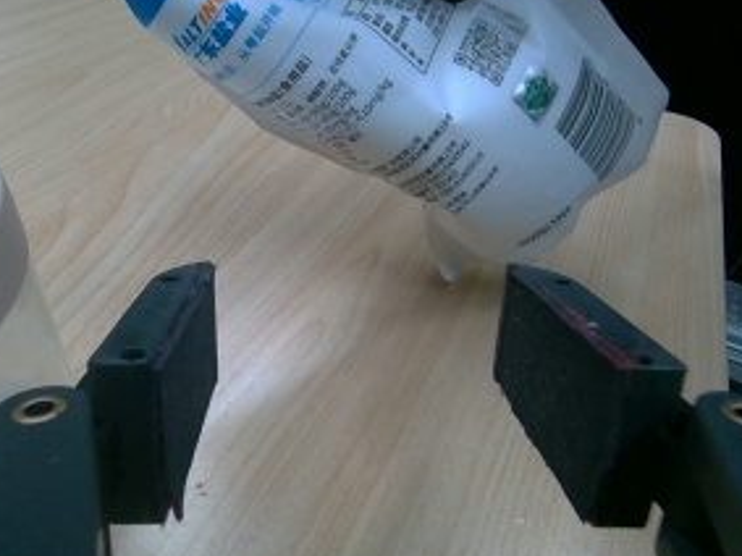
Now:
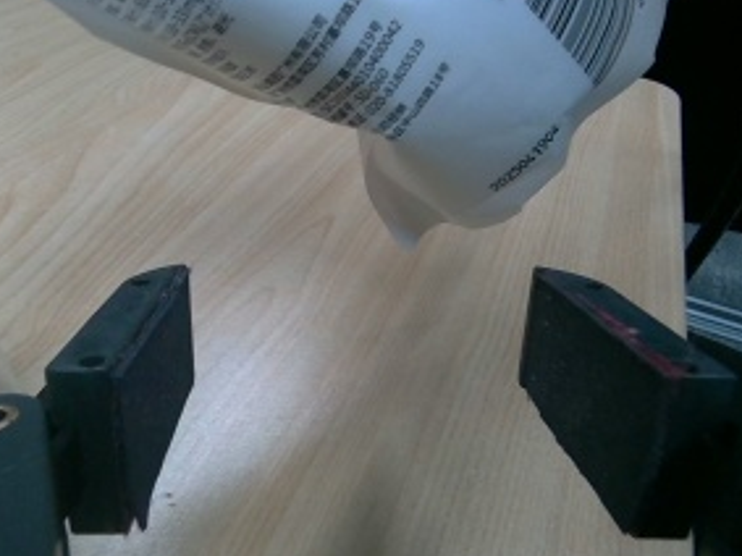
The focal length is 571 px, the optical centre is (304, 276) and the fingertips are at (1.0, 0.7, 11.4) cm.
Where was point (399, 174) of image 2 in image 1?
[456, 234]
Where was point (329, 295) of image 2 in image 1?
[377, 330]
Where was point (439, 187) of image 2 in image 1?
[482, 243]
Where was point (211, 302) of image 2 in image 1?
[265, 332]
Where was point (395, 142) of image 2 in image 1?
[456, 215]
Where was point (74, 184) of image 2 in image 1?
[126, 203]
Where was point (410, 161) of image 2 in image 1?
[465, 227]
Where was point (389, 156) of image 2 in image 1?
[449, 221]
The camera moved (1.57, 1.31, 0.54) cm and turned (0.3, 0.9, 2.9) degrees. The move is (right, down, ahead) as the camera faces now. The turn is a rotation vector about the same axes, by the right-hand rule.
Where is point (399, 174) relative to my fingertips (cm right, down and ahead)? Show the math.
Match in image 1: (456, 234)
Lens distortion: small
Without the rotation = (456, 234) rotated by (-0.3, -0.9, -2.9) degrees = (444, 230)
Disparity in y = 230 − 174 = 56 px
Pixels from centre = 230 − 276 = -46 px
Depth = (focal length × move down − pixels from centre × move ahead) ÷ disparity = (571 × 1.31 − (-46) × 0.54) ÷ 56 = (748.01 − (-24.84)) ÷ 56 = 772.85 ÷ 56 = 13.8 cm
Right of the camera = (x − centre x) × depth ÷ focal length = (399 − 304) × 13.8 ÷ 571 = 2.3 cm
Down from the camera = (y − centre y) × depth ÷ focal length = (174 − 276) × 13.8 ÷ 571 = -2.5 cm
From the fingertips = (right, down, depth) − fingertips = (2.3, -2.5, 13.8) − (1.0, 0.7, 11.4) = (1.3, -3.2, 2.4) cm
Between the fingers? no
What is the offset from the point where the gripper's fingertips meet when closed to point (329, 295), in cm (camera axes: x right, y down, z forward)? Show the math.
Match in image 1: (377, 330)
Lens distortion: small
Without the rotation = (377, 330) rotated by (-0.3, -0.9, -2.9) degrees = (371, 329)
Disparity in x = 371 − 329 = 42 px
Pixels from centre = 371 − 304 = 67 px
Depth = (focal length × move right − pixels from centre × move ahead) ÷ disparity = (571 × 1.57 − 67 × 0.54) ÷ 42 = (896.47 − 36.18) ÷ 42 = 860.29 ÷ 42 = 20.5 cm
Right of the camera = (x − centre x) × depth ÷ focal length = (329 − 304) × 20.5 ÷ 571 = 0.9 cm
Down from the camera = (y − centre y) × depth ÷ focal length = (295 − 276) × 20.5 ÷ 571 = 0.7 cm
From the fingertips = (right, down, depth) − fingertips = (0.9, 0.7, 20.5) − (1.0, 0.7, 11.4) = (-0.1, 0.0, 9.1) cm
Between the fingers? no
